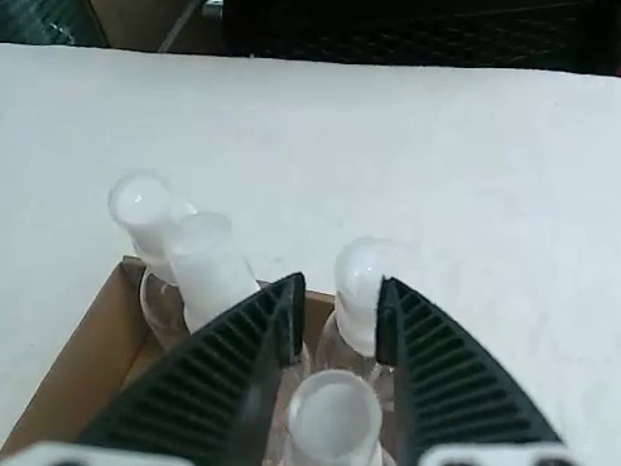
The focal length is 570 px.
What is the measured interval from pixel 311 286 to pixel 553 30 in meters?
0.352

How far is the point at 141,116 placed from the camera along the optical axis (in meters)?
0.424

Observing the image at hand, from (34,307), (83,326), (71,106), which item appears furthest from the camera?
(71,106)

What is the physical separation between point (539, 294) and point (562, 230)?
4.5 cm

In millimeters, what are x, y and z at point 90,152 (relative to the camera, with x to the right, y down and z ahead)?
(-155, -57, 407)

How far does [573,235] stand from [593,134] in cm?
8.2

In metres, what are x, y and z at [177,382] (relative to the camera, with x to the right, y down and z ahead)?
(-0.022, 0.025, 0.099)

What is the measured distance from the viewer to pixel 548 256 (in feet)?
0.990

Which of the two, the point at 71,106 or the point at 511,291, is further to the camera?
the point at 71,106

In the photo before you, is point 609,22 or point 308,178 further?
point 609,22

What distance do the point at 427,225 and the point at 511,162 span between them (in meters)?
0.071

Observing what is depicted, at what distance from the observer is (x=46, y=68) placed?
1.575 feet

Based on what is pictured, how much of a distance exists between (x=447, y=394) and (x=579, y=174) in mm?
279

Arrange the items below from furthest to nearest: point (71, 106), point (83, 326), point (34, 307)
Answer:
1. point (71, 106)
2. point (34, 307)
3. point (83, 326)

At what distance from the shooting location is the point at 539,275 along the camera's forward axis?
296mm

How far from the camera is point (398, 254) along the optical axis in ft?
1.039

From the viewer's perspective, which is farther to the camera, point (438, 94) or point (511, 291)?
point (438, 94)

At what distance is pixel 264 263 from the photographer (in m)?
0.326

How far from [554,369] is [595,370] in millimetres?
17

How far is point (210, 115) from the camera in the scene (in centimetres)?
41.4

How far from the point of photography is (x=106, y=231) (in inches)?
14.10

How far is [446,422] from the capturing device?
0.293 ft

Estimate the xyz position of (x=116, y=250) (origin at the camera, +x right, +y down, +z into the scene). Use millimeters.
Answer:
(-116, 10, 348)
